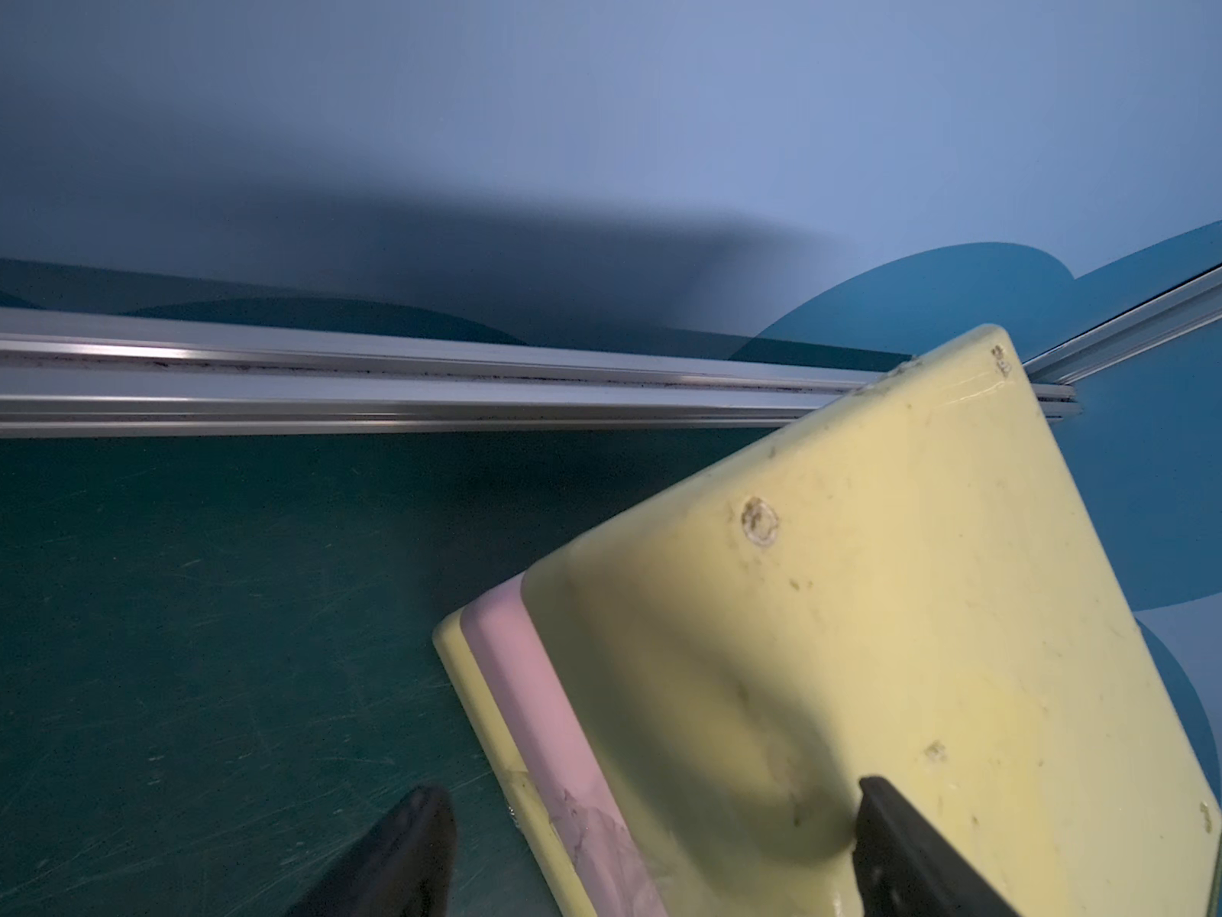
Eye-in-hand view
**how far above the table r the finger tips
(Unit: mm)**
215

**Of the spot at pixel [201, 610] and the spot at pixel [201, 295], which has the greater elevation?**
spot at pixel [201, 295]

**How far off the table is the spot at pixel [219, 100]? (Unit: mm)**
135

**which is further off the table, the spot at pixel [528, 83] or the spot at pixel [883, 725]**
spot at pixel [883, 725]

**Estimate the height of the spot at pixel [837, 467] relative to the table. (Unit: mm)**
226

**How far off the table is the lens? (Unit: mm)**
307

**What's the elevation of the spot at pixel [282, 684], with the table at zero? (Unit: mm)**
0

